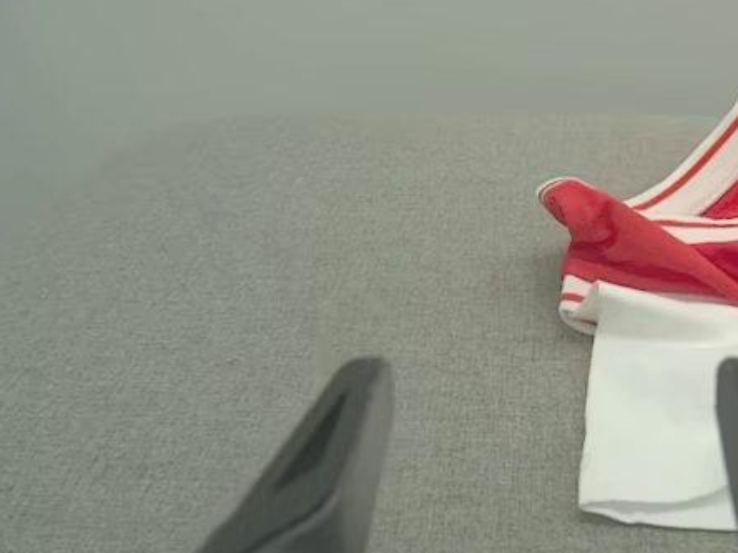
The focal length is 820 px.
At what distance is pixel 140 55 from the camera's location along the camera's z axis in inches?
34.58

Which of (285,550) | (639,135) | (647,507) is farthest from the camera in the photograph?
(639,135)

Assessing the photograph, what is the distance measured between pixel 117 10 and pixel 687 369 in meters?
0.752

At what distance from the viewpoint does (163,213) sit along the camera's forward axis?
1.407 ft

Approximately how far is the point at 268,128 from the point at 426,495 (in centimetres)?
34.1

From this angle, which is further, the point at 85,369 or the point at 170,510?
the point at 85,369

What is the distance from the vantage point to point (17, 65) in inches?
35.84

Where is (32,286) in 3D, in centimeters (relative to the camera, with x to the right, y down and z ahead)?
(-14.4, 0.5, 38.5)

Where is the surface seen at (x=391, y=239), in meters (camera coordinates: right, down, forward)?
(0.011, -0.016, 0.367)

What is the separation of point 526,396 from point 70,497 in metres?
0.145

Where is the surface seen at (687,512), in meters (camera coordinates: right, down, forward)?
(0.091, 0.068, 0.220)

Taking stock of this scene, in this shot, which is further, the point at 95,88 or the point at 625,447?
the point at 95,88

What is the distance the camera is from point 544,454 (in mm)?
246

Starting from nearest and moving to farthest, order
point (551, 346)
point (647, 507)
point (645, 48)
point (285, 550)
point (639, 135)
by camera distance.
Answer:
point (285, 550), point (647, 507), point (551, 346), point (639, 135), point (645, 48)

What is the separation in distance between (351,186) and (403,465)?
204 mm

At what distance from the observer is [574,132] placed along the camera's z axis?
47.0 centimetres

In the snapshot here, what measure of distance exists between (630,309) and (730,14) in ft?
1.939

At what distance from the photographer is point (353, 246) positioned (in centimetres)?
36.9

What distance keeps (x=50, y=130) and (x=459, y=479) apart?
0.811 meters

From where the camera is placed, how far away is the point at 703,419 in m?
0.240

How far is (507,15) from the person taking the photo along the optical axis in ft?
2.565

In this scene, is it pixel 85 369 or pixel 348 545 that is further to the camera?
pixel 85 369

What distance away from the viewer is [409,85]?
2.747 feet
